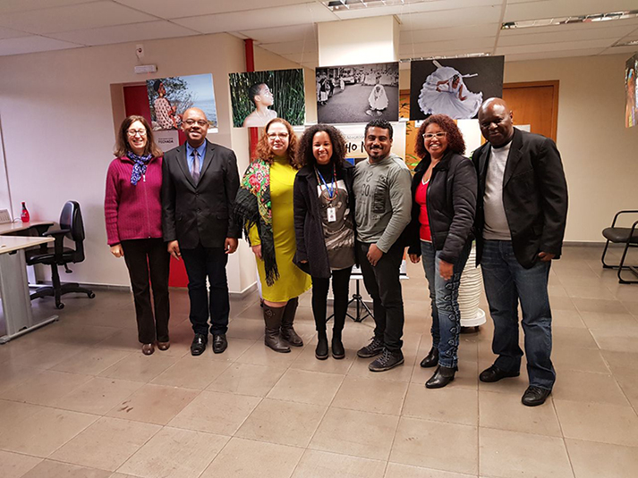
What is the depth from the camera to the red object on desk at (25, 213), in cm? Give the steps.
Edge pixels: (24, 201), (24, 222)
Actual size across the view: about 22.6 cm
Size in the image = 222 - 201 = 21 px
Focal length: about 500 px
Depth = focal length * actual size / size in the image = 500 * 22.6 / 21 = 538.1 cm
